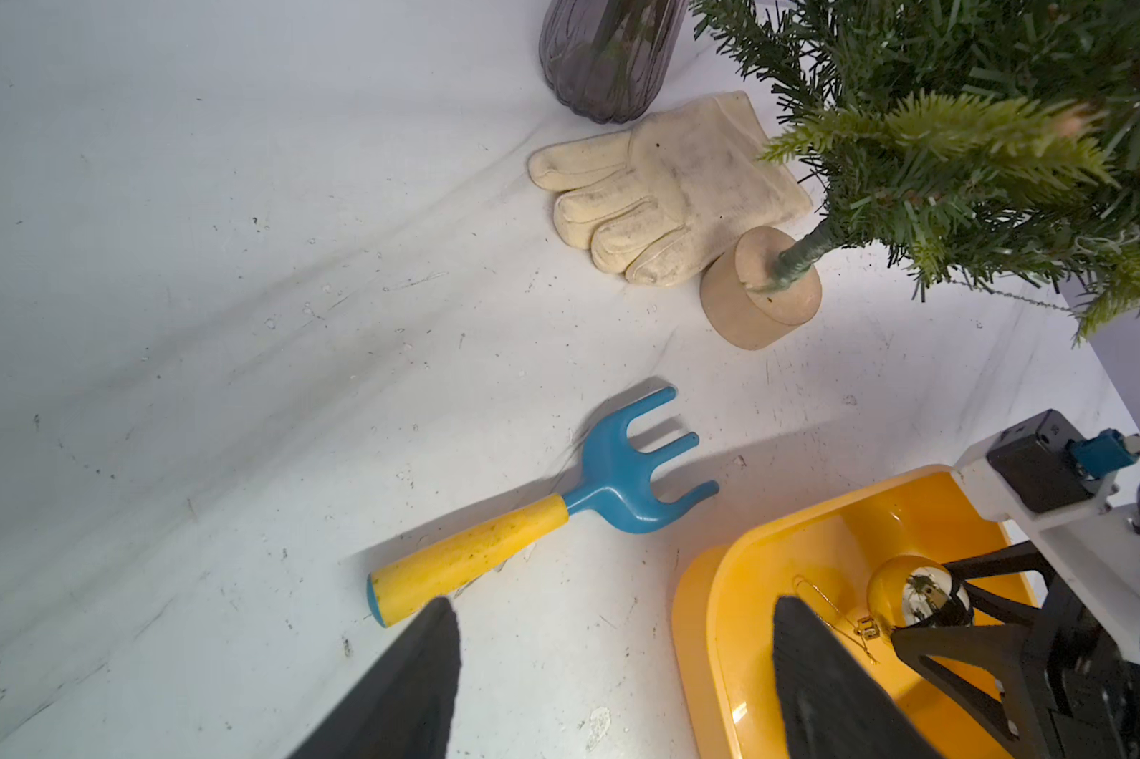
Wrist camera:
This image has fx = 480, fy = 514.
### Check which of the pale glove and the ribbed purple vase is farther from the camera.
The pale glove.

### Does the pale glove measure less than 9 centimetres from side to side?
No.

